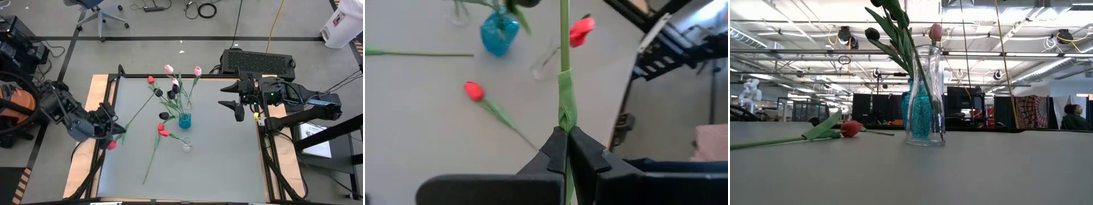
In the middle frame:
The depth at the surface at (521, 84) is 19 in.
The depth of the surface at (587, 24) is 9 in.
Of the surface at (672, 153) and the surface at (411, 134), the one nearer the lens is the surface at (411, 134).
